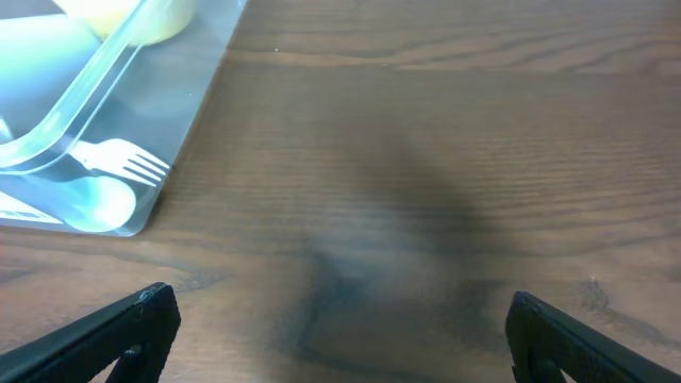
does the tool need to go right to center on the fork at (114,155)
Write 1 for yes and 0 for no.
0
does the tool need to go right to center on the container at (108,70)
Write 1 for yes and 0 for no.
0
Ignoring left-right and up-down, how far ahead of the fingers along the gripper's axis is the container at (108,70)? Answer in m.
Around 0.100 metres
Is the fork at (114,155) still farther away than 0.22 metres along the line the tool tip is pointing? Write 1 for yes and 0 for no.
0
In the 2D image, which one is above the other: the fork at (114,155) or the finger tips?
The fork at (114,155)
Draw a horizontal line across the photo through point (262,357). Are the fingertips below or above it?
Above
